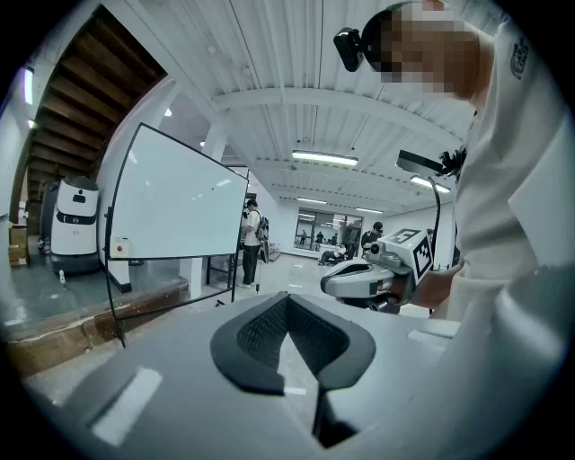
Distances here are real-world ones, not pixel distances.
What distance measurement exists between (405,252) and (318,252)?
475.0 cm

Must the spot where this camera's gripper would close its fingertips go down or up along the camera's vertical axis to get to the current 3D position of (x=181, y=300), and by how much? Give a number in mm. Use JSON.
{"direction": "down", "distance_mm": 884}

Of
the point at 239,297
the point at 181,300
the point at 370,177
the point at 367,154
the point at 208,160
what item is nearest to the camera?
the point at 208,160

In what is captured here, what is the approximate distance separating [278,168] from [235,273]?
2.673 meters

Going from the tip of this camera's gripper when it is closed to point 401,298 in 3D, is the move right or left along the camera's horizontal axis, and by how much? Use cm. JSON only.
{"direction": "right", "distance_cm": 16.9}

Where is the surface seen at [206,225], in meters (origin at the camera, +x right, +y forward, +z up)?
(-0.730, 1.121, 0.023)

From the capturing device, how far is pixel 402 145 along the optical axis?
1710mm

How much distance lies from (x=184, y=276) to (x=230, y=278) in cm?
76.2

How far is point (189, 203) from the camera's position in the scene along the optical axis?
0.951 m

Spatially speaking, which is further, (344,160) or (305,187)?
(305,187)

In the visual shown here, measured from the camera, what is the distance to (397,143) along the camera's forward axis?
66.88 inches

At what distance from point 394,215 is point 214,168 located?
581.5 cm

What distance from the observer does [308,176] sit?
3853 mm

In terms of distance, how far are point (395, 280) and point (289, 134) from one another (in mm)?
2594

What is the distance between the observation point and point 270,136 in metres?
2.301

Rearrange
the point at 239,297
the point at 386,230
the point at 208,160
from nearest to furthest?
the point at 208,160, the point at 239,297, the point at 386,230

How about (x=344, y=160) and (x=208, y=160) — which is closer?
(x=208, y=160)

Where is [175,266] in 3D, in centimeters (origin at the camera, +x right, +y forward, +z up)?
(-183.1, 181.9, -64.0)

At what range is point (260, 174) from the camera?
12.603ft

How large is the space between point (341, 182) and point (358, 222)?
5.496 feet

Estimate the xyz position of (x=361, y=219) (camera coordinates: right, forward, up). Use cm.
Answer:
(272.9, 459.3, 29.1)

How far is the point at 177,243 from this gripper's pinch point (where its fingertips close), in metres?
1.170

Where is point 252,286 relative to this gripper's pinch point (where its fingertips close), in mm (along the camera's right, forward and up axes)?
(-664, 2340, -1077)

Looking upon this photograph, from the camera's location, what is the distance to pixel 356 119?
1.552 m

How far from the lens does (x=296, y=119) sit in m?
1.789

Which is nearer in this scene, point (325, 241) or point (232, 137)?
point (232, 137)

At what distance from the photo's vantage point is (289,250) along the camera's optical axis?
15.534 ft
